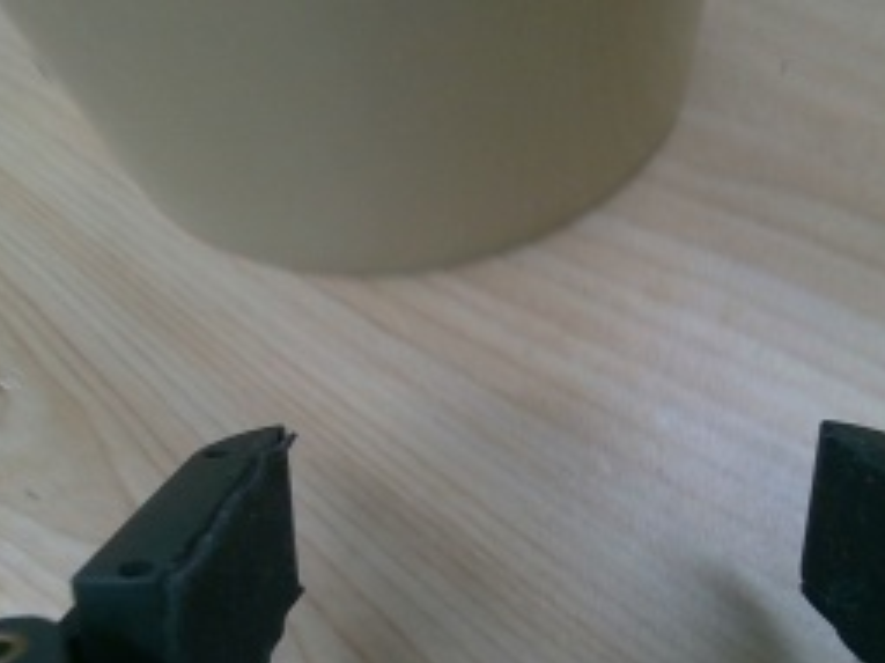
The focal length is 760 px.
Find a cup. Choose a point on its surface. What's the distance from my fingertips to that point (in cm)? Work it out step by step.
Where the fingertips would meet: pixel (544, 460), depth ≈ 11.2 cm
Cup: pixel (355, 133), depth ≈ 11.5 cm
Ahead = object depth - fingertip depth = 11.5 - 11.2 = 0.3 cm
Right of the fingertips ≈ -2.8 cm
Down from the fingertips ≈ -5.0 cm
Total distance = √(ahead² + right² + down²) = √(0.3² + (-2.8)² + (-5.0)²) = 5.7 cm
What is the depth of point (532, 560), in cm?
11.9
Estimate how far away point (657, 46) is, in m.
0.13
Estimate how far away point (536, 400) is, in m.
0.13
